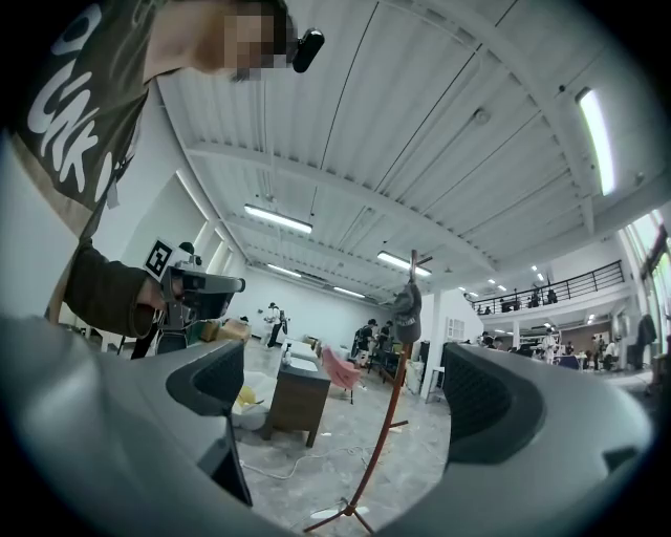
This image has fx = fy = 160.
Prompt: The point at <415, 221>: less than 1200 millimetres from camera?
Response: No

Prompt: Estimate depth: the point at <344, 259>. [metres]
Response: Roughly 3.628 metres from the viewpoint.

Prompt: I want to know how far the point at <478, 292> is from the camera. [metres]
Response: The point at <478, 292> sits about 4.386 metres away.

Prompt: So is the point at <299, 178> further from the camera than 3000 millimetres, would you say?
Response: No

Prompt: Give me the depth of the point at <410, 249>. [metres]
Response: The point at <410, 249> sits about 2.825 metres away.

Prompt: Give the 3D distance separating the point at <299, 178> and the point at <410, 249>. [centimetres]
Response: Roughly 225.9 centimetres.

